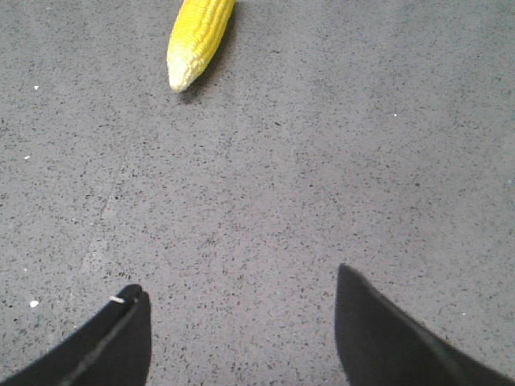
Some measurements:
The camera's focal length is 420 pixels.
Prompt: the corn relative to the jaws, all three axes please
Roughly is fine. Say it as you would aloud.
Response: Left four centimetres / up eight centimetres / forward thirty-three centimetres

